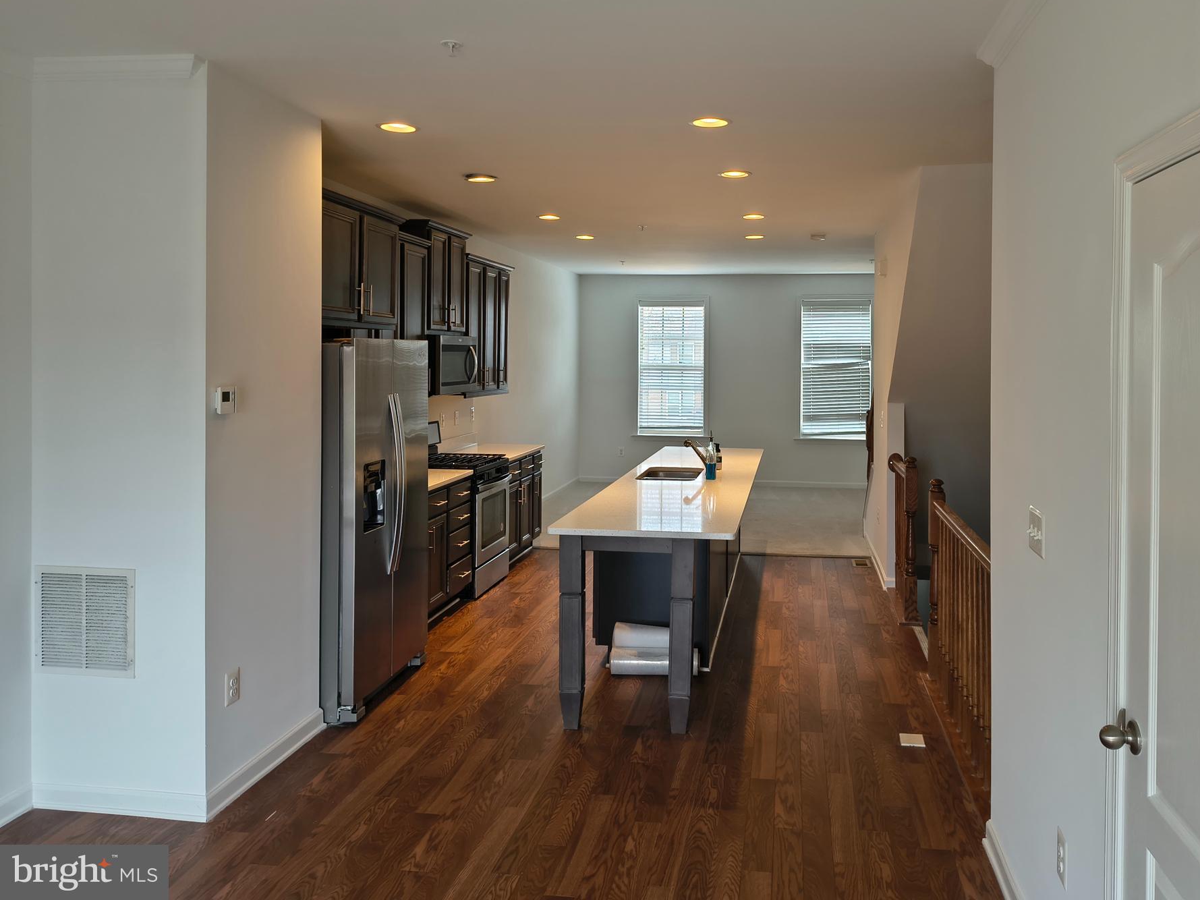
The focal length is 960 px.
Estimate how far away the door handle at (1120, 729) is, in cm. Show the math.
Endpoints: (1120, 710), (1136, 755)
True size ≈ 9.9 cm
Apparent size = √((1136 − 1120)² + (755 − 710)²) = 48 px
Depth = focal length × true size ÷ apparent size = 960 × 9.9 ÷ 48 = 198.0 cm
